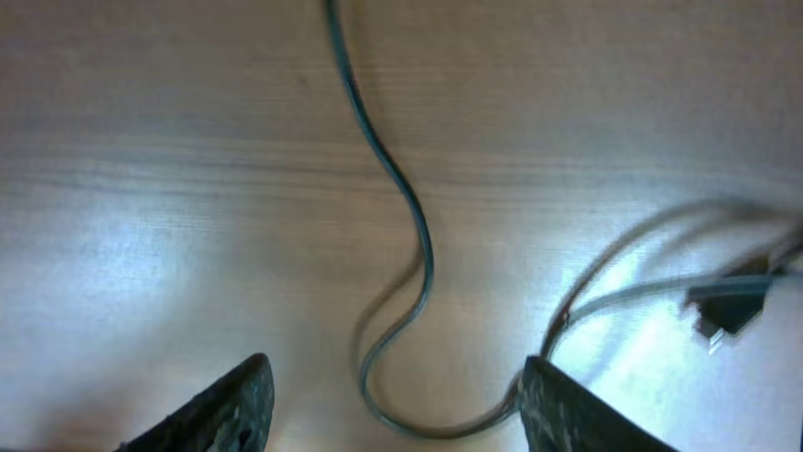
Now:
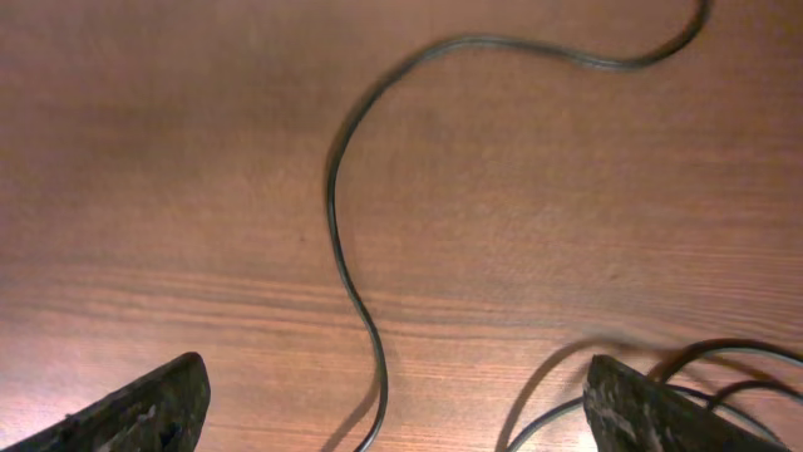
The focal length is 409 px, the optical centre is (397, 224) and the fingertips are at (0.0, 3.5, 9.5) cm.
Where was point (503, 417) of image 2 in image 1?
[571, 282]
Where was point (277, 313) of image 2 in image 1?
[291, 178]
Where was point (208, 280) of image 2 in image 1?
[201, 144]
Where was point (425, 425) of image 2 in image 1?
[478, 289]
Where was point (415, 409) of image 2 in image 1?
[466, 276]
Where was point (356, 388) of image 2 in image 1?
[396, 255]
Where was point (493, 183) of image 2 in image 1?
out of view
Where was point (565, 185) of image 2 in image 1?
out of view
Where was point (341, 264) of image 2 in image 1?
[364, 121]
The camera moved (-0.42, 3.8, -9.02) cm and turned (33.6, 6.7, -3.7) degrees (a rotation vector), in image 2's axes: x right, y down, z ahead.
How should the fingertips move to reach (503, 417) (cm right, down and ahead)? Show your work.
Same point in image 1: (571, 282)
Lens distortion: small
With the camera's turn undone = (571, 282) rotated by (-33.6, -6.7, 3.7) degrees = (547, 591)
Shift in y = 591 - 417 = 174 px
Pixels from centre = 591 - 224 = 367 px
Depth = (focal length * move down - pixels from centre * move ahead) / shift = (409 * 3.8 - 367 * (-9.02)) / 174 = (1554.2 - (-3310.34)) / 174 = 4864.54 / 174 = 28.0 cm
Right of the camera ~ 7.3 cm
Down from the camera ~ 13.3 cm
Offset = (right, down, depth) - fingertips = (7.3, 13.3, 28.0) - (0.0, 3.5, 9.5) = (7.3, 9.8, 18.5) cm
Is that point where the fingertips would close? no
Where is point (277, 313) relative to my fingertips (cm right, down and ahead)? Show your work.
Same point in image 1: (291, 178)
Lens distortion: small
With the camera's turn undone = (291, 178) rotated by (-33.6, -6.7, 3.7) degrees = (216, 427)
Shift in y = 427 - 313 = 114 px
Pixels from centre = 427 - 224 = 203 px
Depth = (focal length * move down - pixels from centre * move ahead) / shift = (409 * 3.8 - 203 * (-9.02)) / 114 = (1554.2 - (-1831.06)) / 114 = 3385.26 / 114 = 29.7 cm
Right of the camera = (x - centre x) * depth / focal length = (277 - 397) * 29.7 / 409 = -8.7 cm
Down from the camera = (y - centre y) * depth / focal length = (313 - 224) * 29.7 / 409 = 6.5 cm
Offset = (right, down, depth) - fingertips = (-8.7, 6.5, 29.7) - (0.0, 3.5, 9.5) = (-8.7, 3.0, 20.2) cm
Is that point where the fingertips would close? no
